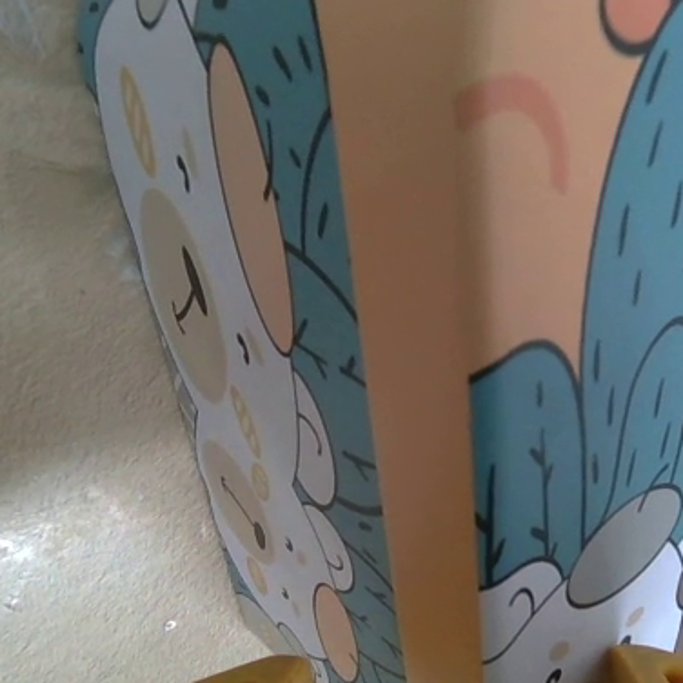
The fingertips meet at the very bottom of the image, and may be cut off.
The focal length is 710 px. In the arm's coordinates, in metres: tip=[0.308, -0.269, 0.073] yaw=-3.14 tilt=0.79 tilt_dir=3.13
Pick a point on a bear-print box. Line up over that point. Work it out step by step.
Bear-print box: pixel (560, 298)
Where the gripper would land: (452, 679)
Gap right in the image ≈ -0.004 m
Gap up in the image ≈ 0.056 m
Image right, in the arm's axes = (cos(yaw), sin(yaw)) = (cos(-3.14), sin(-3.14)) = (-1.000, -0.002)
Image up, in the arm's axes = (-sin(yaw), cos(yaw)) = (0.002, -1.000)
Move = gap right * image right + gap up * image up = -0.004 * (-1.000, -0.002) + 0.056 * (0.002, -1.000) = (0.004, -0.056) m
Target = tip + move = (0.308, -0.269) + (0.004, -0.056) = (0.312, -0.325) m
Distance to move = sqrt(0.004^2 + (-0.056)^2) = 0.056 m
Already lined up (within 0.02 m)? 0.056 >= 0.02, so no
